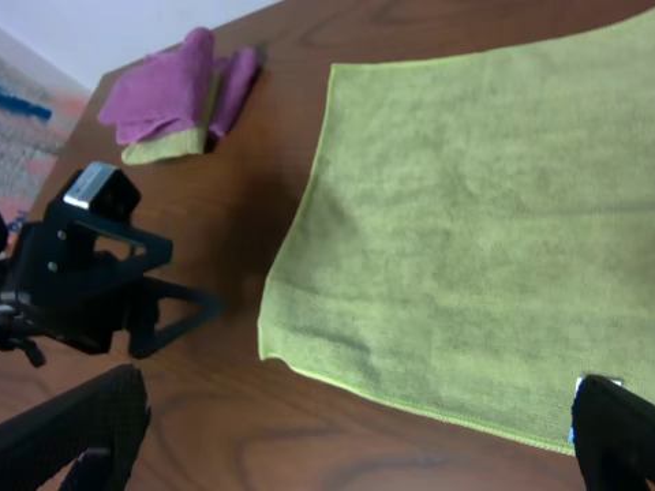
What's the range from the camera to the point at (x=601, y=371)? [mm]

approximately 230 mm

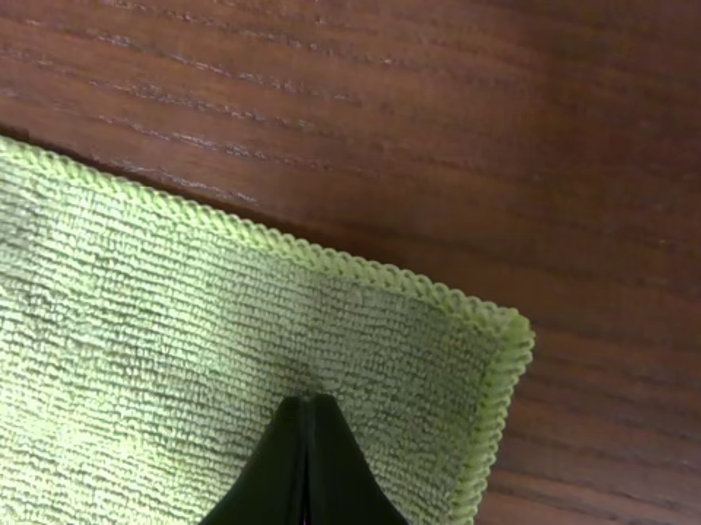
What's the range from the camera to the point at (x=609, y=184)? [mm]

approximately 102 mm

